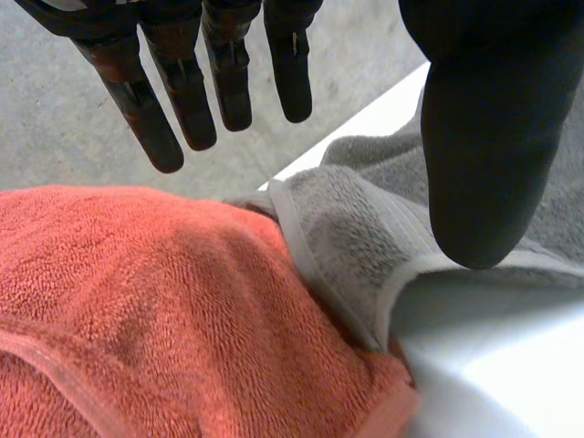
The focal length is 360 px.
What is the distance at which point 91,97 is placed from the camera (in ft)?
1.811

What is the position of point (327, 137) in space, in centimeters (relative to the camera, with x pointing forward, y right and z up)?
(72.8, 7.0, 17.2)

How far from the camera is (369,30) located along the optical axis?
74.7 centimetres

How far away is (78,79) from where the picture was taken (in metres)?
0.542

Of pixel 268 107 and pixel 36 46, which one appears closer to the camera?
pixel 36 46

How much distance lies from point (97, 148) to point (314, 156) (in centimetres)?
36.2

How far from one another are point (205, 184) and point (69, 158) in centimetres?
21.3

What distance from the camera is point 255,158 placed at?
0.678 metres

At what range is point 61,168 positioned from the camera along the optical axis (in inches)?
21.54

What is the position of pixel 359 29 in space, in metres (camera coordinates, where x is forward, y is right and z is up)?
(0.738, 0.139, 0.400)

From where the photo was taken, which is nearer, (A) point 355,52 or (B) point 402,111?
(B) point 402,111

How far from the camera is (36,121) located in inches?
20.73

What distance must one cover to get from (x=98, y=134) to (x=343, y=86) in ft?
1.543

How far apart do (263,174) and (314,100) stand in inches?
7.21

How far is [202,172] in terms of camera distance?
0.638 m

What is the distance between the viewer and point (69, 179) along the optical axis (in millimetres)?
554

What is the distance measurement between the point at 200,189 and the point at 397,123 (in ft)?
1.149

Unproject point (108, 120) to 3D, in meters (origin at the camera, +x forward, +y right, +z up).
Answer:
(0.566, -0.294, 0.161)

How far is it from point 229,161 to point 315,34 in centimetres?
30.4

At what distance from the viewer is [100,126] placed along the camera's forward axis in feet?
1.845

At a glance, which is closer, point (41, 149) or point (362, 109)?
point (41, 149)
